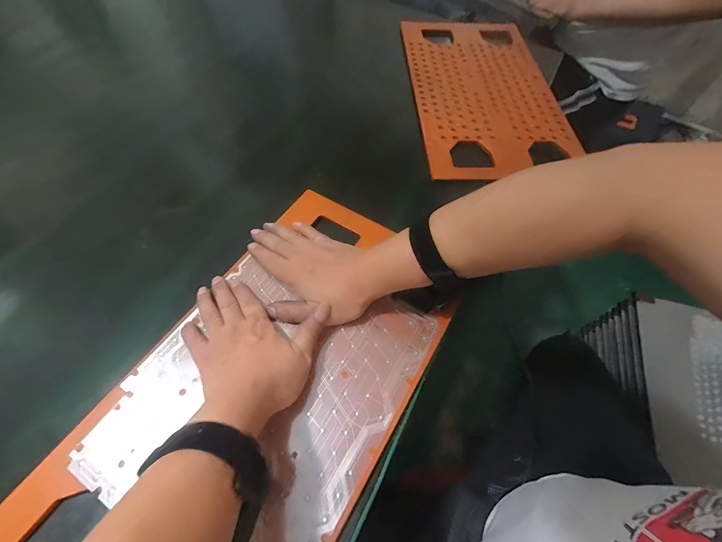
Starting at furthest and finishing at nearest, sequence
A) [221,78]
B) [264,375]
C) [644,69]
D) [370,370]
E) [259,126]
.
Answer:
[259,126], [221,78], [644,69], [370,370], [264,375]

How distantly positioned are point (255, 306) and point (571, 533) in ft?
1.110

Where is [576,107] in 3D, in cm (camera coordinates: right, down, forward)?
(52.7, -40.0, 83.8)

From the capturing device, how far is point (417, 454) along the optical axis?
87.3 centimetres

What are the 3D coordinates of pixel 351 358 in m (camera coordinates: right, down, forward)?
(-0.010, 0.088, 0.342)

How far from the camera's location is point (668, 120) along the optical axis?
125.0 centimetres

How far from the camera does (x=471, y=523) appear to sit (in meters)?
0.404

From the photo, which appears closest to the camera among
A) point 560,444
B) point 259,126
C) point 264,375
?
point 264,375

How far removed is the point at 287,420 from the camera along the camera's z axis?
1.025 feet

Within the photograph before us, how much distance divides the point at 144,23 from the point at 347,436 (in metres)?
2.554

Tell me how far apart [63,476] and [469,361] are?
40.95 inches

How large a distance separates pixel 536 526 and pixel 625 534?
10.1 cm

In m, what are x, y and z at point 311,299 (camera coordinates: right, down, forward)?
(-0.051, 0.030, 0.347)

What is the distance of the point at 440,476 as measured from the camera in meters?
0.846

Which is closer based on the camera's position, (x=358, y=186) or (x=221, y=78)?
(x=358, y=186)

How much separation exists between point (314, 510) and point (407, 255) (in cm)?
22.2

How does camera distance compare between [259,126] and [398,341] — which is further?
[259,126]

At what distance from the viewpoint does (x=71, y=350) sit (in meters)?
0.432

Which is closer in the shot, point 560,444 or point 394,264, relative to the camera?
point 394,264

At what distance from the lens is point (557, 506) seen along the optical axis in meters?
0.316

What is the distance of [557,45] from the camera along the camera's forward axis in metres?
0.805

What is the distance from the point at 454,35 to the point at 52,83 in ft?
8.000

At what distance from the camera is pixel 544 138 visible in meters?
0.525
